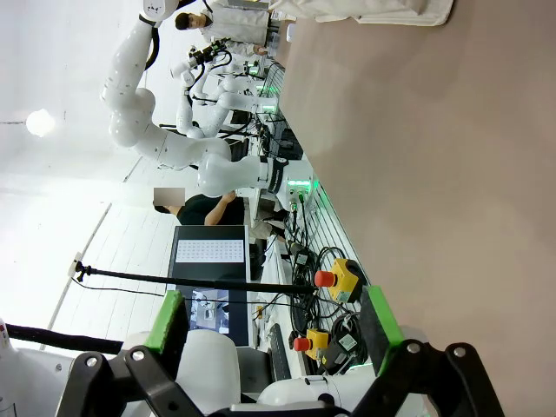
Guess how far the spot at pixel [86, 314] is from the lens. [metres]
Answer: The spot at pixel [86, 314] sits about 2.65 m away.
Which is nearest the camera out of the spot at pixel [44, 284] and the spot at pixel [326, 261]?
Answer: The spot at pixel [326, 261], it seems.
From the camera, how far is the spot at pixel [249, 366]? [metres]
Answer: 1.12 m or so.
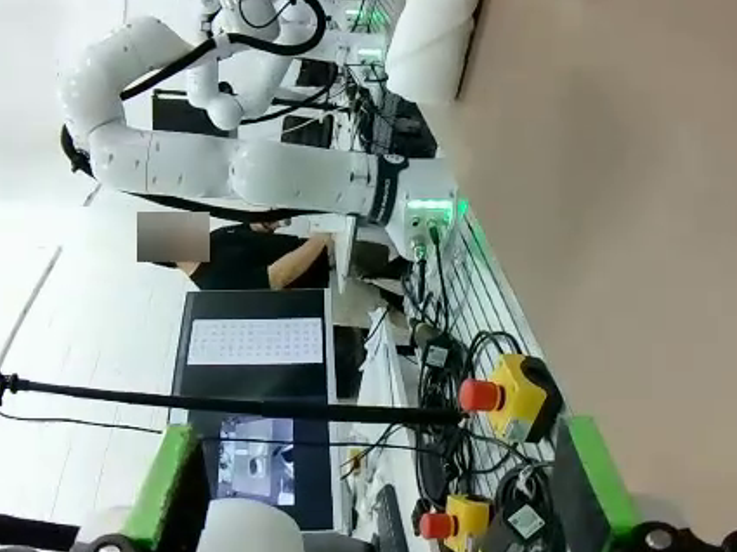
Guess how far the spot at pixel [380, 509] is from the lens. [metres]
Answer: The spot at pixel [380, 509] sits about 1.24 m away.
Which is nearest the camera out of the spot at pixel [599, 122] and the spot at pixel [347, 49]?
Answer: The spot at pixel [599, 122], it seems.
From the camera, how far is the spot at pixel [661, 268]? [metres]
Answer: 0.30 m or so.
